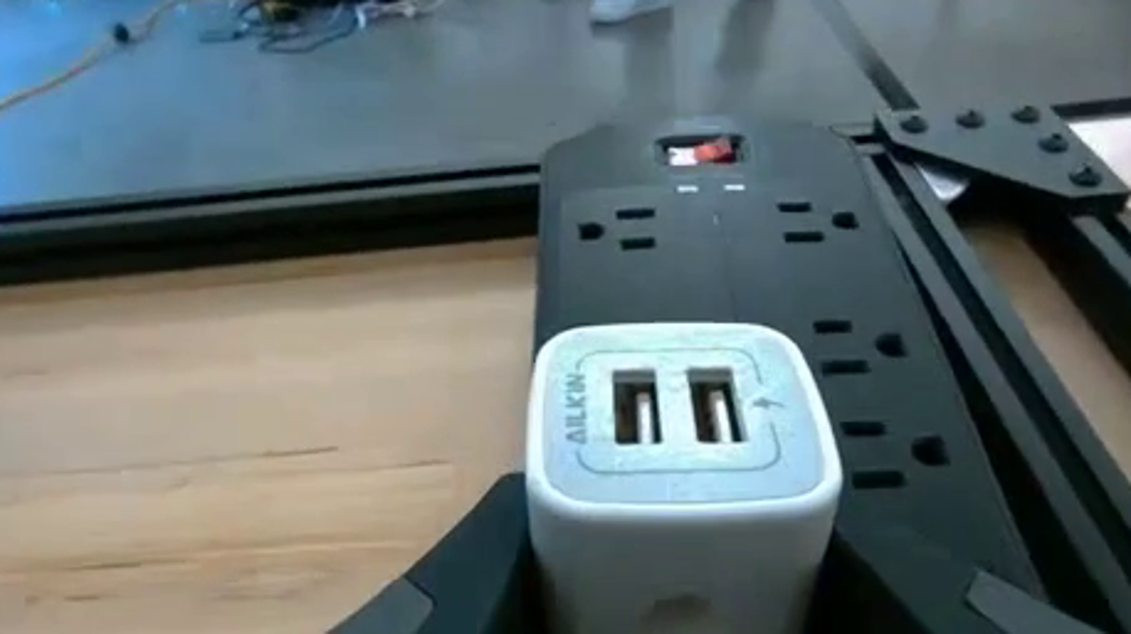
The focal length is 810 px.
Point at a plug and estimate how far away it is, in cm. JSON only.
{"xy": [680, 445], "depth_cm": 8.3}
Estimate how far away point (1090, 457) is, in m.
0.174
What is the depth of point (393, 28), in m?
2.630
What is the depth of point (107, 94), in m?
2.409
